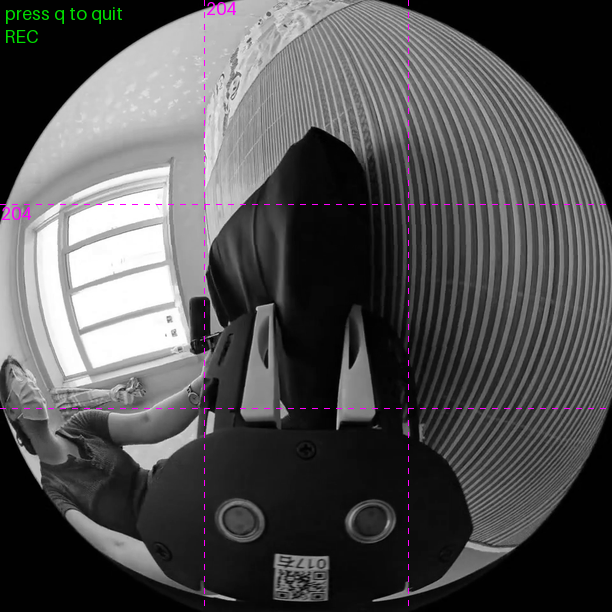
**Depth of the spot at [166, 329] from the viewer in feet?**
5.1 ft.

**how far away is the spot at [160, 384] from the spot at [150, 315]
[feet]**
2.4 ft.

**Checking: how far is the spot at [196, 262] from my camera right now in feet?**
4.9 ft.

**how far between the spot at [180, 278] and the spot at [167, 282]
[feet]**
0.7 ft.

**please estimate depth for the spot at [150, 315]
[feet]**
4.7 ft.

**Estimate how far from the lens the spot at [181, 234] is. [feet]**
4.4 ft.

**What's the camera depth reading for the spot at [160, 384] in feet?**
4.7 ft.

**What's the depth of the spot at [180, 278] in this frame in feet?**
4.8 ft.

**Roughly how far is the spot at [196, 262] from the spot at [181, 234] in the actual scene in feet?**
1.0 ft.

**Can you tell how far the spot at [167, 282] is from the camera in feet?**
4.9 ft.

